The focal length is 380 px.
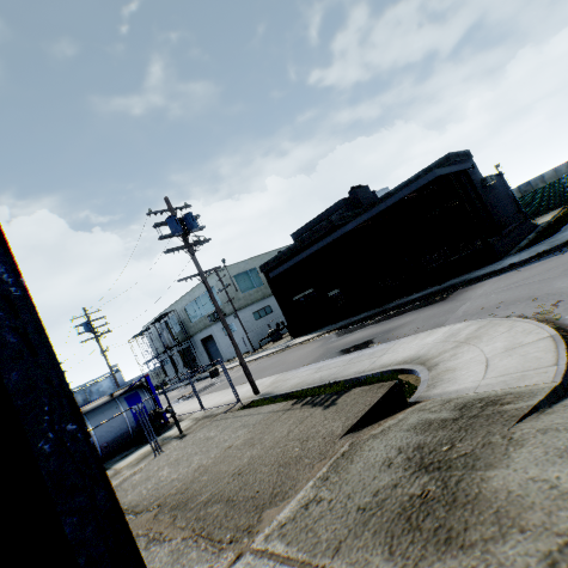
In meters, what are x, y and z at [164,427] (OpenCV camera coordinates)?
(-6.38, 7.70, 21.61)

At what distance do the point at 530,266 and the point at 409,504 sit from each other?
15459 mm

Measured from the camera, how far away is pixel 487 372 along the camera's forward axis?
24.8 ft

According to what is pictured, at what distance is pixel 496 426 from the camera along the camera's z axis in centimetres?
476

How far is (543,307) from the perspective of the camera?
10.1 metres

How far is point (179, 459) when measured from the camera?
10.9 metres

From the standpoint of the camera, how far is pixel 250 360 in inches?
1397

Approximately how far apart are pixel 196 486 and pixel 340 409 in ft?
10.8

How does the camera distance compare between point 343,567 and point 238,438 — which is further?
point 238,438

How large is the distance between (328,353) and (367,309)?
849 centimetres

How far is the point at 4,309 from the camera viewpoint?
1841 millimetres

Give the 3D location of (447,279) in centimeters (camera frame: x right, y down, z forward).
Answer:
(998, -32, 2269)

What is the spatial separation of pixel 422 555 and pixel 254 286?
42.5 meters

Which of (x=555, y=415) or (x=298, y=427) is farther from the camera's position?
(x=298, y=427)

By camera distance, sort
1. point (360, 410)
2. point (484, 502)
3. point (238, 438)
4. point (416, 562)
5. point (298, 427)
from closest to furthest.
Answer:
point (416, 562) → point (484, 502) → point (360, 410) → point (298, 427) → point (238, 438)

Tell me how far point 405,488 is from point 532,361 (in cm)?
422

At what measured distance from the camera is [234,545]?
5.19 metres

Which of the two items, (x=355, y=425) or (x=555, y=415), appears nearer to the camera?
(x=555, y=415)

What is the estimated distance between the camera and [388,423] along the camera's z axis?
22.2 ft

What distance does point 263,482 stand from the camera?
664 centimetres

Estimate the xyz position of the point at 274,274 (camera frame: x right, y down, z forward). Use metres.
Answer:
(-0.68, -0.84, 31.19)

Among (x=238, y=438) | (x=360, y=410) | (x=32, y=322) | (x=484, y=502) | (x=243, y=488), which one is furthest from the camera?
(x=238, y=438)

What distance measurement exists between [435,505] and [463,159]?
26.0 m
